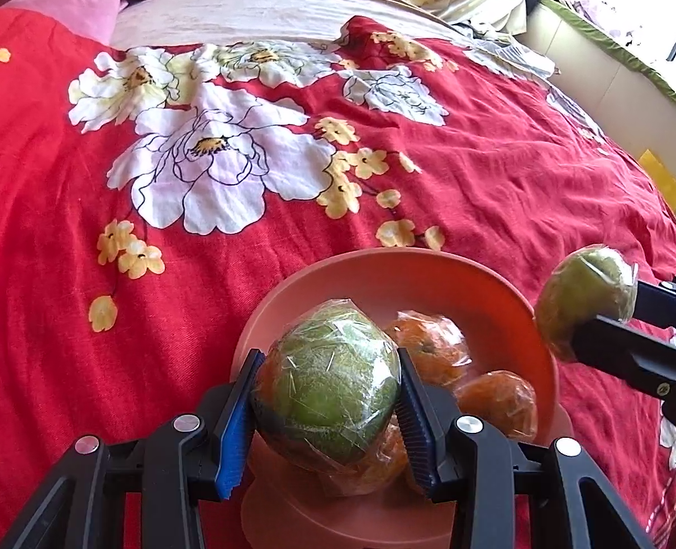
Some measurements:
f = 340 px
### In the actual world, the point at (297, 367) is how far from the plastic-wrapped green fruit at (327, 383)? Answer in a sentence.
The distance is about 0.9 cm.

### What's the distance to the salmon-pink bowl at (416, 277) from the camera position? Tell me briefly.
Roughly 16.8 cm from the viewpoint.

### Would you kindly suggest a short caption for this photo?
Robot grippers handling plastic-wrapped fruit

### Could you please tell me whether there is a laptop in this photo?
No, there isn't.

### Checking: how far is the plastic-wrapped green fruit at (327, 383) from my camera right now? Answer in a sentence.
The depth is 8.7 cm.

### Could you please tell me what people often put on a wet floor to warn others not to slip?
A wet floor sign

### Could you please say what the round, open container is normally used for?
Holding or serving food

